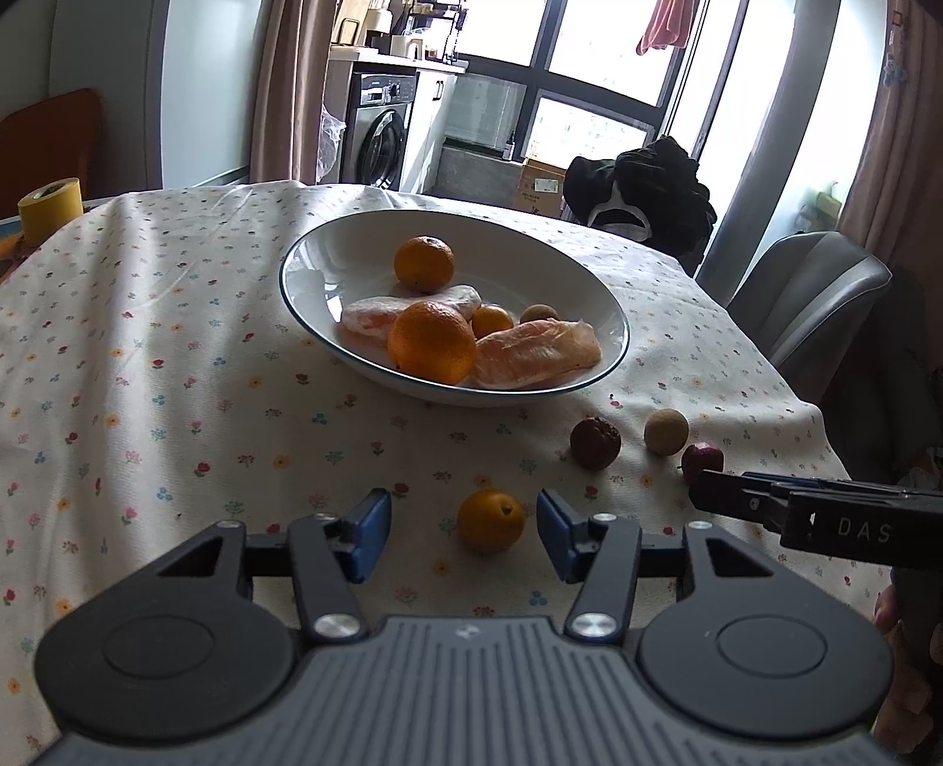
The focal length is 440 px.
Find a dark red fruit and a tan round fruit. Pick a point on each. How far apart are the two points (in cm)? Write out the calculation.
Dark red fruit: pixel (595, 443), depth: about 20.0 cm
Tan round fruit: pixel (666, 432), depth: about 21.8 cm
Offset in the image plane: about 4.7 cm
Depth offset = 21.8 - 20.0 = 1.8 cm
Straight-line distance = sqrt(offset in the image plane^2 + depth offset^2) = sqrt(4.7^2 + 1.8^2) = 5.0 cm
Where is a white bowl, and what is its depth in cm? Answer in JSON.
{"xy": [330, 254], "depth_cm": 26.0}
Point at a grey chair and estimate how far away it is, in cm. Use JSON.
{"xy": [807, 295], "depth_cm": 82.5}
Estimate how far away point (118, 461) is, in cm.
14.0
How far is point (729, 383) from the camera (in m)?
0.30
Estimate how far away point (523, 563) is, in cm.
16.2
